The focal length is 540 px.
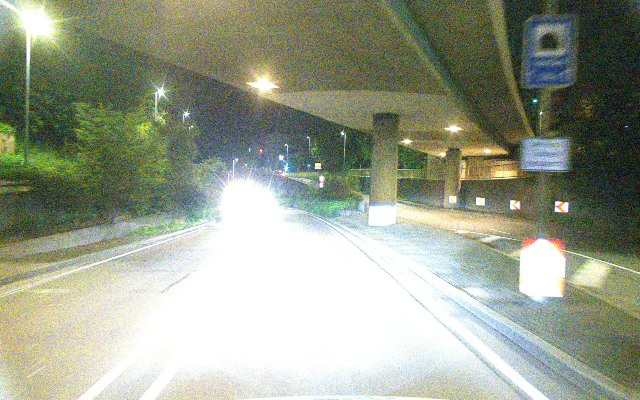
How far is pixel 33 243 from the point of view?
12284mm

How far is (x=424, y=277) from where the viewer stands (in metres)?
10.6

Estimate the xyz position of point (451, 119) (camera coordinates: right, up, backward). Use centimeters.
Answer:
(633, 373, -2708)

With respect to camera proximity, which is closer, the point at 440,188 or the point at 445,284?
the point at 445,284

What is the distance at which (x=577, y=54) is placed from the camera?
7276 mm

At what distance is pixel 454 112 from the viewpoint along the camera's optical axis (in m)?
24.6

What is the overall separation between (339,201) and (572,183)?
72.7 ft

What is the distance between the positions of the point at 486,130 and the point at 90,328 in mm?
29565

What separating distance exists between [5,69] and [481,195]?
33.7 meters

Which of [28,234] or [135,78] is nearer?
[28,234]

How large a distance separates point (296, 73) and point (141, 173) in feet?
20.7

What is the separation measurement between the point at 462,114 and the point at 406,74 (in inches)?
346

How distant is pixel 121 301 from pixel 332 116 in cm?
2175

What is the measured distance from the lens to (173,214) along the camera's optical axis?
2584 cm

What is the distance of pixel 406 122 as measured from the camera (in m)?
29.2

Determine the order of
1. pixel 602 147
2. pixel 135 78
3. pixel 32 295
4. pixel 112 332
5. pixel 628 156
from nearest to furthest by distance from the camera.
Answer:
pixel 112 332, pixel 32 295, pixel 628 156, pixel 602 147, pixel 135 78

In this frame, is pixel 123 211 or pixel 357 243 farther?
pixel 123 211

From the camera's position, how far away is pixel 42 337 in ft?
19.6

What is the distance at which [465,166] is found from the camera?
5388 centimetres

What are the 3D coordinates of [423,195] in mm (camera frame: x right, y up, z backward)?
(9413, 106, -51318)

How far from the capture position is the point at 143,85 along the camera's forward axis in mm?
46341

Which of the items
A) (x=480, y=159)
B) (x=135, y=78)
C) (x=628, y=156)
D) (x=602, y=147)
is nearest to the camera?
(x=628, y=156)

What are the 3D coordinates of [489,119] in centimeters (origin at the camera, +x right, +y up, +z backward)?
(993, 444, -3245)
